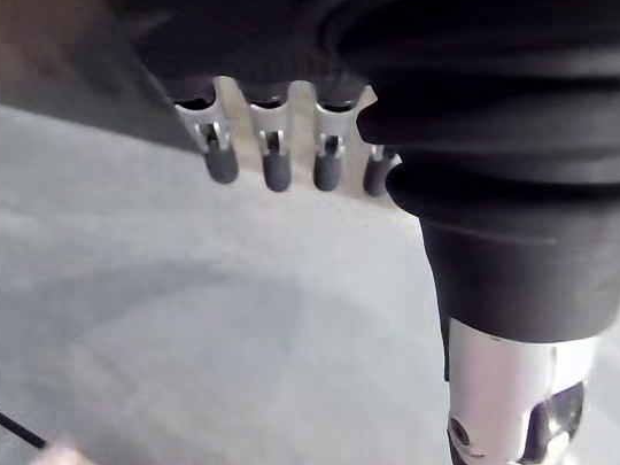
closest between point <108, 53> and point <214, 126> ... point <214, 126>
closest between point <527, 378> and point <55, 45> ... point <527, 378>
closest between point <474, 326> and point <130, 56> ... point <474, 326>
